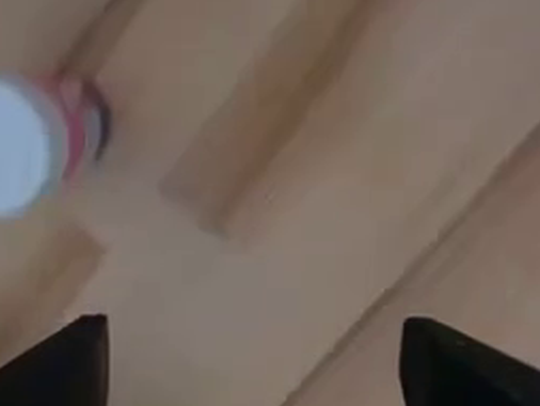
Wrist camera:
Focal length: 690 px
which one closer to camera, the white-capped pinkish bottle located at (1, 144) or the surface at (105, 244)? white-capped pinkish bottle located at (1, 144)
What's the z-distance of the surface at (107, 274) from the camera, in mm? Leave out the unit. 268
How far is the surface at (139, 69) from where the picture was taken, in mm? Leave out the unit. 251
